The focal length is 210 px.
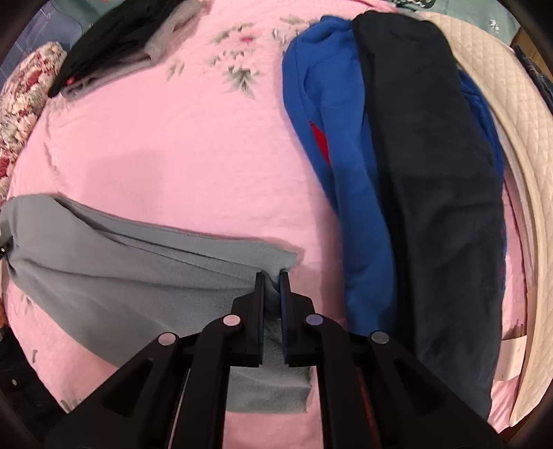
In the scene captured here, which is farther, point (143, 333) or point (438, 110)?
point (438, 110)

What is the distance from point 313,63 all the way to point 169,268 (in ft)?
0.659

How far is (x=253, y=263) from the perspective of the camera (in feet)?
0.411

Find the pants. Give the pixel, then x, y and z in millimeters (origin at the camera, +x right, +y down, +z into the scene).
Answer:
(138, 266), at (-93, 28, 122)

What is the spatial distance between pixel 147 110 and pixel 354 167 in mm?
212

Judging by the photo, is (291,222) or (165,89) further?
(165,89)

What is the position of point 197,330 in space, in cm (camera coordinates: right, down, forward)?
(-4.7, 6.4, 11.2)

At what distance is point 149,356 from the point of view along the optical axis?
0.173 ft

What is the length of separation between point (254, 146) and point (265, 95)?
0.059 m

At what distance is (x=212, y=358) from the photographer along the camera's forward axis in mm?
55

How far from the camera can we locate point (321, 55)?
0.148 m

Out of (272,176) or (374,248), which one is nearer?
(374,248)

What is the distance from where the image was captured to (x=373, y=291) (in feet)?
0.345

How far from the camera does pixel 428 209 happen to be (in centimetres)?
11.1

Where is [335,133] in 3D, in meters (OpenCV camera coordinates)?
(0.041, -0.062, 0.130)

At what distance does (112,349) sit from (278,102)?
246mm

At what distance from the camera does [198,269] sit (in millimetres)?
123

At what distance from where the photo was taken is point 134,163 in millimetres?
158
